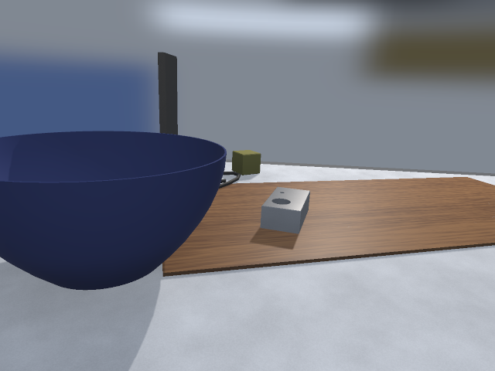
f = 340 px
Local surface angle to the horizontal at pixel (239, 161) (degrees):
90
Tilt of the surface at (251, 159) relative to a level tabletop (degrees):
90
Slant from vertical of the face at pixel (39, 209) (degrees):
12
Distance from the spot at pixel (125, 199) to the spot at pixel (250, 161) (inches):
14.4
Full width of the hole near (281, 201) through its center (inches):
0.7
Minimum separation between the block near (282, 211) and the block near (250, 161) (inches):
5.7
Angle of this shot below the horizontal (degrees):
16
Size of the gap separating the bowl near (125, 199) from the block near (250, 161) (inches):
8.3
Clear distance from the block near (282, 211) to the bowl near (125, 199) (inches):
2.5
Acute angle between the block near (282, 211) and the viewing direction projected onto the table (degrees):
16
